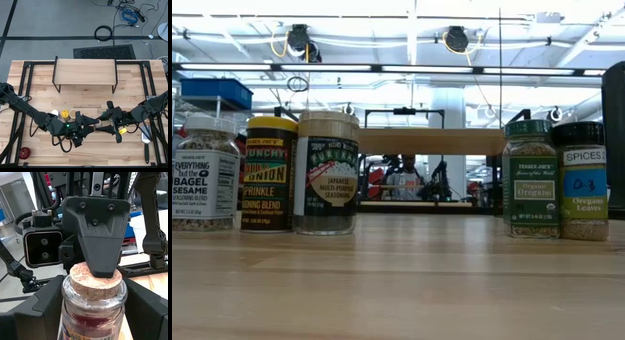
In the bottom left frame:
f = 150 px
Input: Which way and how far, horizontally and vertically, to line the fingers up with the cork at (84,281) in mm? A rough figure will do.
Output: 7 mm left, 15 mm up
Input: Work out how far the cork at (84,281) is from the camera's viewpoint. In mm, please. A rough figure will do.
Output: 81 mm
